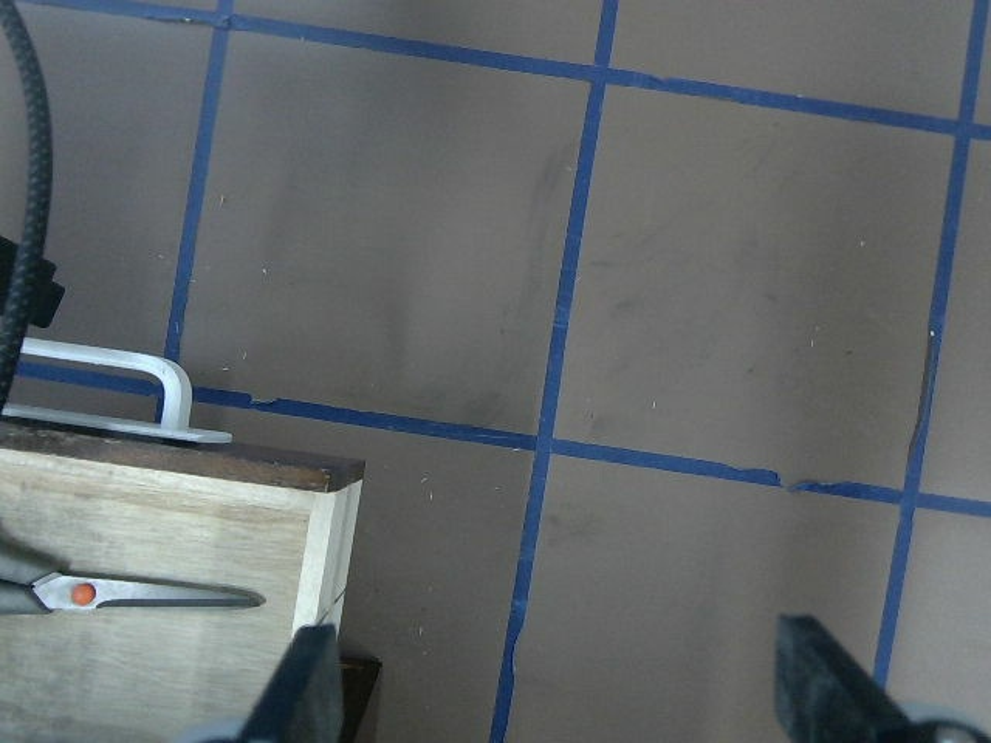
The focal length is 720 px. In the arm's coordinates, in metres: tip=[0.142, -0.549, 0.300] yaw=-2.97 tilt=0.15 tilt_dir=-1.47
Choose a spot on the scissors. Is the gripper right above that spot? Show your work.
Scissors: pixel (36, 587)
Spot straight below the gripper: (518, 485)
Error right in the image ≈ -0.227 m
Error up in the image ≈ -0.029 m
Image right, in the arm's axes = (cos(yaw), sin(yaw)) = (cos(-2.97), sin(-2.97)) = (-0.985, -0.171)
Image up, in the arm's axes = (-sin(yaw), cos(yaw)) = (0.171, -0.985)
Move = error right × image right + error up × image up = -0.227 × (-0.985, -0.171) + (-0.029) × (0.171, -0.985) = (0.219, 0.067) m
Target = tip + move = (0.142, -0.549) + (0.219, 0.067) = (0.361, -0.482) m
Distance to move = √(0.219² + 0.067²) = 0.229 m
Lined up (within 0.02 m)? 0.229 ≥ 0.02, so no
